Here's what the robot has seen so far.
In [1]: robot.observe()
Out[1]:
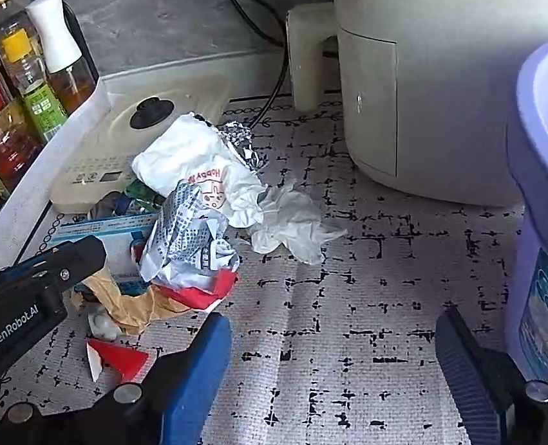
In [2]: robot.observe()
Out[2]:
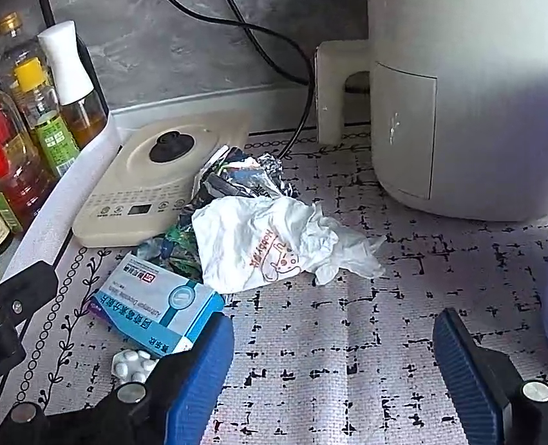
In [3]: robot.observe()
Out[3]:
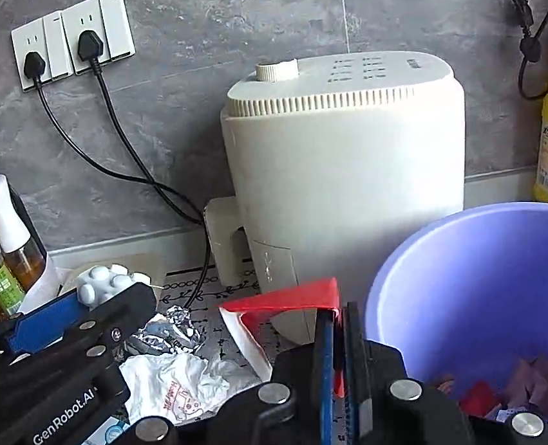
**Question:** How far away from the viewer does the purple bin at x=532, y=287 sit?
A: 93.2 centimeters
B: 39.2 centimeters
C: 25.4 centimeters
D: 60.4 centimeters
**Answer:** C

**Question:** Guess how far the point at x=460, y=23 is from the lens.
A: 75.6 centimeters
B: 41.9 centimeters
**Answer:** B

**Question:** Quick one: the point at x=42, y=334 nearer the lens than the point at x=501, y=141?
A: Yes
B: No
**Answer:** A

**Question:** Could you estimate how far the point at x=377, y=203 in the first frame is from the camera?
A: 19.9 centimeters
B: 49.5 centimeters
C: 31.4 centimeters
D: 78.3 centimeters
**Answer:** C

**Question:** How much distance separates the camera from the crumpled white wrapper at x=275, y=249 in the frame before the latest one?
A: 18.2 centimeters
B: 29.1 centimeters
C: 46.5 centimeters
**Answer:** B

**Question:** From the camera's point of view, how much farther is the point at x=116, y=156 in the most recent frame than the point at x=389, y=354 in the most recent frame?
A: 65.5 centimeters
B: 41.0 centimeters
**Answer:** B

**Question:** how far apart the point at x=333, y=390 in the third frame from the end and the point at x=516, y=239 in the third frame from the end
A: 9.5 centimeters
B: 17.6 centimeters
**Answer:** B

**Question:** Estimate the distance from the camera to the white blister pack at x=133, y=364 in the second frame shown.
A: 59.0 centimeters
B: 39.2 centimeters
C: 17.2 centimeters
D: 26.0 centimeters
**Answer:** D

